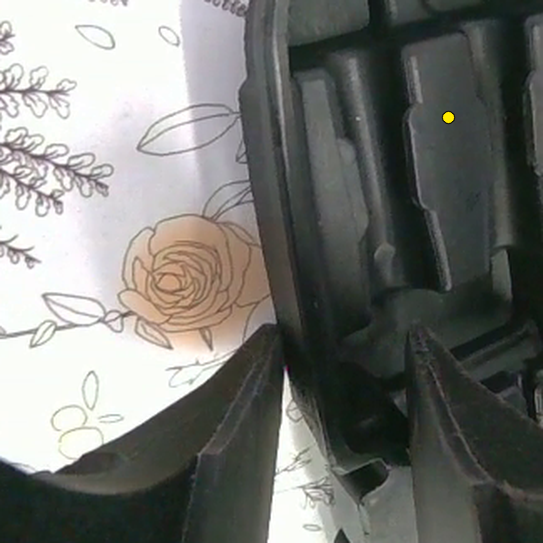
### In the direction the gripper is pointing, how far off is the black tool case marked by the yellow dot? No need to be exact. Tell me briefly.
2 centimeters in the pointing direction.

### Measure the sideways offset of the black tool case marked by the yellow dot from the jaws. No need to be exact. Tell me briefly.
Just about 2 centimeters right.

